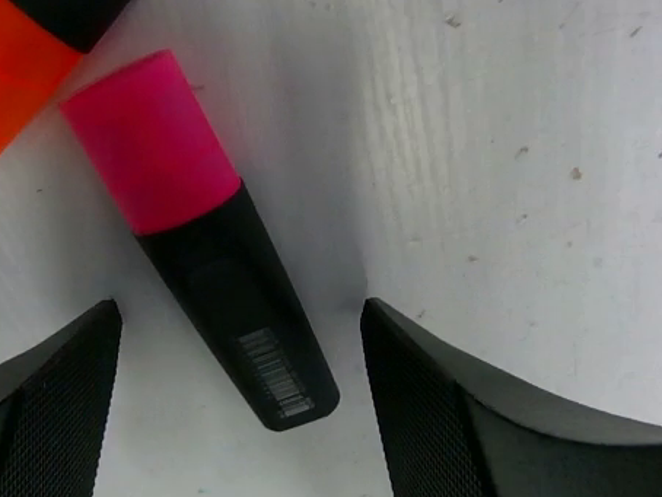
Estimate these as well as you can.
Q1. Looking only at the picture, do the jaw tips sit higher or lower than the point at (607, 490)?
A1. Higher.

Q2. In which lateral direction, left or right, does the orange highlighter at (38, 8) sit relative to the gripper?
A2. Left.

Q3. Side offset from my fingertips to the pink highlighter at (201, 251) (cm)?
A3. 0.8 centimetres to the left.

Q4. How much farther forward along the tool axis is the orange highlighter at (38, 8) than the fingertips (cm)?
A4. 1.2 centimetres.

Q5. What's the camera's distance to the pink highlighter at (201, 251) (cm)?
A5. 12.7 centimetres.

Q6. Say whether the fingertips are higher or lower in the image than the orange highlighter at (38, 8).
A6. Lower.

